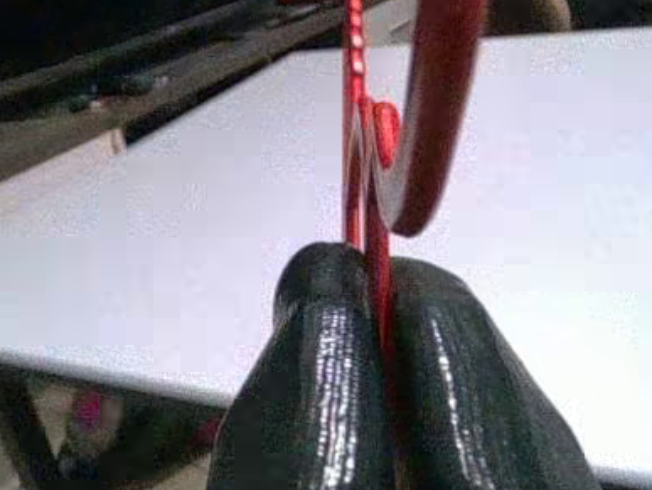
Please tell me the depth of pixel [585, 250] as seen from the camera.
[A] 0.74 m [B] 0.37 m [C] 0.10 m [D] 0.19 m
B
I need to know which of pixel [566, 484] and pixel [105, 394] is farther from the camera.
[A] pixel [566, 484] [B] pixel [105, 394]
B
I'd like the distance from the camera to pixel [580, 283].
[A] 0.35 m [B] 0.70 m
A
